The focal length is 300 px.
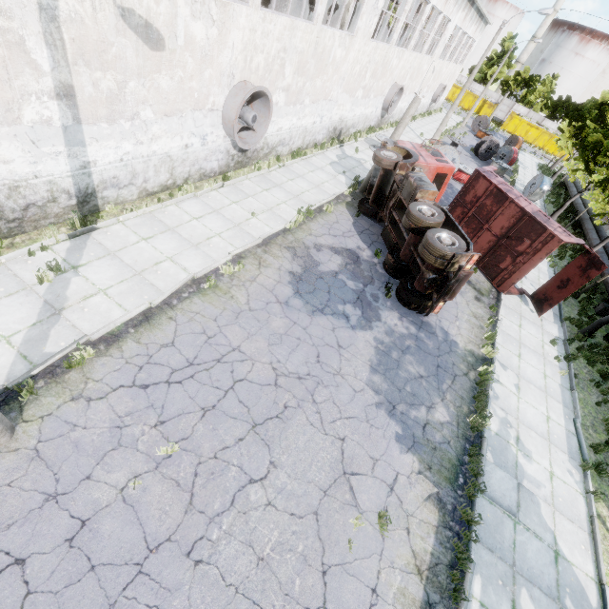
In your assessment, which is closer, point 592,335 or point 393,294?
point 393,294

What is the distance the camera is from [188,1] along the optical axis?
7.79 metres

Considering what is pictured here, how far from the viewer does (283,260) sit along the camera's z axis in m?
10.5

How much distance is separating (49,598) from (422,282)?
10937 millimetres

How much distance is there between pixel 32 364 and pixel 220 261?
16.3ft

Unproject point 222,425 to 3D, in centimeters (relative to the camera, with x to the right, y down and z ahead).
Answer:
(-171, 252, 632)

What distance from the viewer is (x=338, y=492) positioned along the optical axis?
6.21 meters

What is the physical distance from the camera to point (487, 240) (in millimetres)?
14406

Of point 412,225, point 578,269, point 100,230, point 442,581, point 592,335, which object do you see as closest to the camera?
point 442,581

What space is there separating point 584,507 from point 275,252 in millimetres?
11211

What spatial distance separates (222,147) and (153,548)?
40.4 feet

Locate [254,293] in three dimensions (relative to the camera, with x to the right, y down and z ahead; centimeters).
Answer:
(-148, -33, 905)

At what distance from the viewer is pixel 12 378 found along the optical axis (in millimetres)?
5684

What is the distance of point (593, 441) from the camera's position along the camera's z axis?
9.59 metres

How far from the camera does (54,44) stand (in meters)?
6.18

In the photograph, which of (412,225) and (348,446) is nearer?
(348,446)

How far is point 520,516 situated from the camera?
7.08m

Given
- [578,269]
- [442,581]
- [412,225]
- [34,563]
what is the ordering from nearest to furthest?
[34,563], [442,581], [412,225], [578,269]

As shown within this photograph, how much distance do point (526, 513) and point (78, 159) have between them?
14080 mm

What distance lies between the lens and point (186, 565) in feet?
15.7

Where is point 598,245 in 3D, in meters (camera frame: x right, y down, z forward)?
(16.57, -3.30, 17.19)

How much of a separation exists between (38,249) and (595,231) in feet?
103

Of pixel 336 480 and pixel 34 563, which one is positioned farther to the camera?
pixel 336 480
